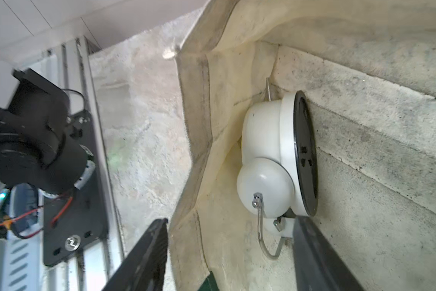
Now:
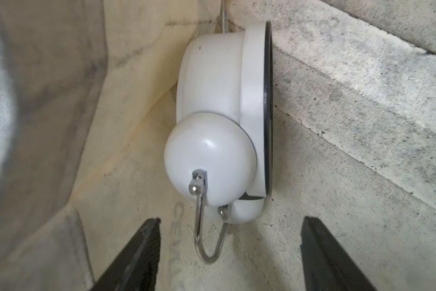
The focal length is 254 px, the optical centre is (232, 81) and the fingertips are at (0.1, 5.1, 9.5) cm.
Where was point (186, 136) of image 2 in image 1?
[249, 173]
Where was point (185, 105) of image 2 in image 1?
[247, 153]
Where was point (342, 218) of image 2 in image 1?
[381, 239]
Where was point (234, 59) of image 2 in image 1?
[275, 121]
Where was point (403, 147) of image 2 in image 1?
[431, 177]
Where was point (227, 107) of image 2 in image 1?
[273, 153]
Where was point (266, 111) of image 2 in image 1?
[296, 155]
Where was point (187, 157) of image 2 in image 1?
[250, 186]
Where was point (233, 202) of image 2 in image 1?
[285, 219]
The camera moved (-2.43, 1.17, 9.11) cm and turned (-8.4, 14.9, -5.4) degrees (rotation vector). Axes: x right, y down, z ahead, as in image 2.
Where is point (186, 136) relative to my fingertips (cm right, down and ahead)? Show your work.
In image 1: (249, 173)
Lens distortion: small, but non-square pixels can throw off triangulation
Depth by eye ≈ 12.7 cm
Right of the camera ≈ -2.3 cm
Down from the camera ≈ 2.6 cm
Offset = (right, down, depth) - fingertips = (-2.3, 2.6, 12.7) - (0.1, 5.1, 9.5) = (-2.4, -2.5, 3.2) cm
If I closed now, would that point be between the fingertips? no
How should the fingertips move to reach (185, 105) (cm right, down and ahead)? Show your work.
In image 1: (247, 153)
Lens distortion: small
With the camera's turn undone = (247, 153) rotated by (8.4, -14.9, 5.4) degrees = (176, 113)
Disparity in x = 176 - 185 = -9 px, too small to triangulate
Depth by eye ≈ 14.3 cm
Right of the camera = (x - centre x) * depth / focal length = (185 - 232) * 14.3 / 254 = -2.6 cm
Down from the camera = (y - centre y) * depth / focal length = (105 - 81) * 14.3 / 254 = 1.4 cm
Offset = (right, down, depth) - fingertips = (-2.6, 1.4, 14.3) - (0.1, 5.1, 9.5) = (-2.7, -3.7, 4.8) cm
If I closed now, would that point be between the fingertips? no
